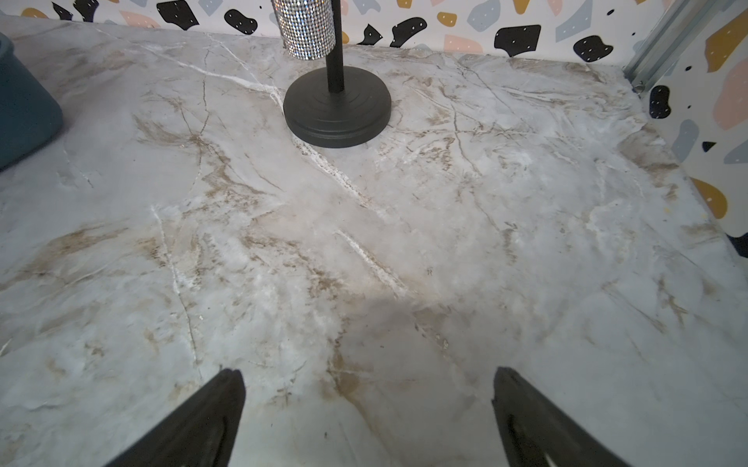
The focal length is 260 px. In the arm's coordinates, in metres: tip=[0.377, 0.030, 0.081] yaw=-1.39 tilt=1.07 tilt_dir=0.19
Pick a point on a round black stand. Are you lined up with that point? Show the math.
Round black stand: pixel (336, 111)
Spot straight below the gripper: (370, 397)
Error right in the image ≈ -0.035 m
Error up in the image ≈ 0.220 m
Image right, in the arm's axes = (cos(yaw), sin(yaw)) = (cos(-1.39), sin(-1.39)) = (0.180, -0.984)
Image up, in the arm's axes = (-sin(yaw), cos(yaw)) = (0.984, 0.180)
Move = error right × image right + error up × image up = -0.035 × (0.180, -0.984) + 0.220 × (0.984, 0.180) = (0.210, 0.074) m
Target = tip + move = (0.377, 0.030) + (0.210, 0.074) = (0.587, 0.104) m
Length of the move = √(0.210² + 0.074²) = 0.223 m
Lined up (within 0.02 m)? 0.223 ≥ 0.02, so no
